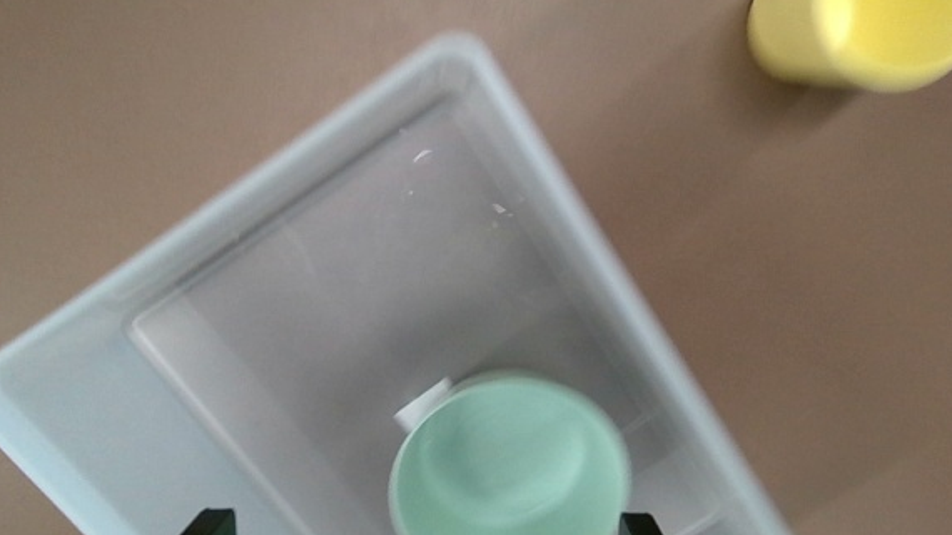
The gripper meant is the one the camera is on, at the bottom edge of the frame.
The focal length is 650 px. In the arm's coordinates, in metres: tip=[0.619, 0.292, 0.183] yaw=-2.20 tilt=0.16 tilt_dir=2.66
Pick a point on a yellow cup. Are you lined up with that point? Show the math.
Yellow cup: at (879, 4)
Where the gripper would land: (442, 309)
Error right in the image ~ 0.212 m
Error up in the image ~ 0.148 m
Image right, in the arm's axes = (cos(yaw), sin(yaw)) = (cos(-2.20), sin(-2.20)) = (-0.589, -0.808)
Image up, in the arm's axes = (-sin(yaw), cos(yaw)) = (0.808, -0.589)
Move = error right * image right + error up * image up = 0.212 * (-0.589, -0.808) + 0.148 * (0.808, -0.589) = (-0.005, -0.258) m
Goal = tip + move = (0.619, 0.292) + (-0.005, -0.258) = (0.614, 0.034) m
Length of the move = sqrt((-0.005)**2 + (-0.258)**2) = 0.258 m
Lined up (within 0.02 m)? 0.258 >= 0.02, so no
